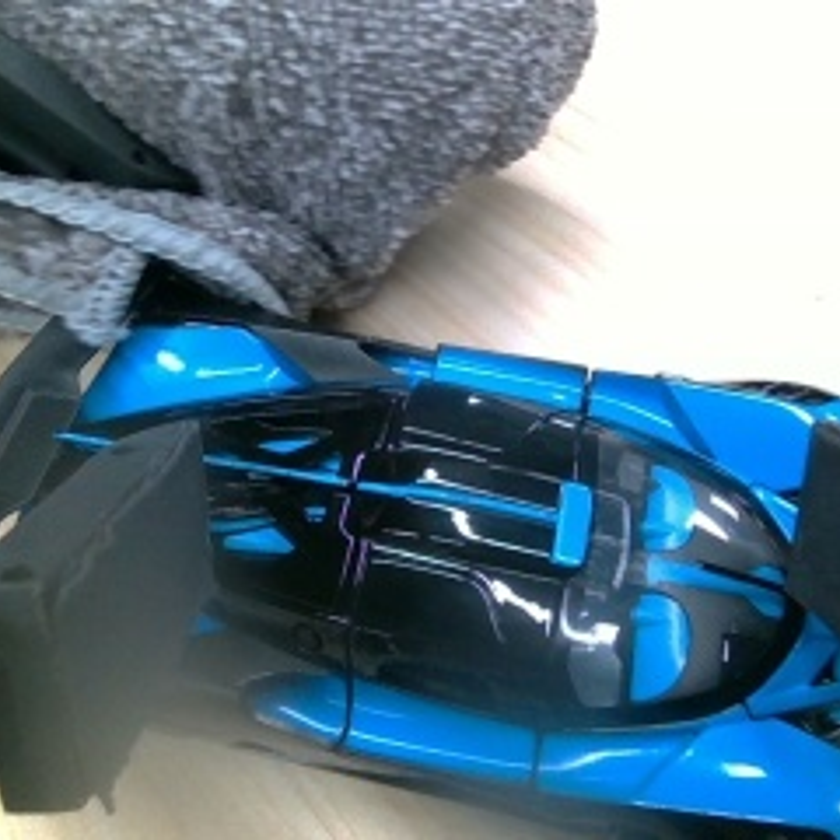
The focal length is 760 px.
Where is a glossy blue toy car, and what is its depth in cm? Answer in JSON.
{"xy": [502, 621], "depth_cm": 9.3}
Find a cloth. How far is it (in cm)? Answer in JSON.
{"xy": [330, 106], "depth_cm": 11.6}
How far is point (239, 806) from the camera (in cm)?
11.4
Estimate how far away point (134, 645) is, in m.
0.068
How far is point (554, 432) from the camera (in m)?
0.108
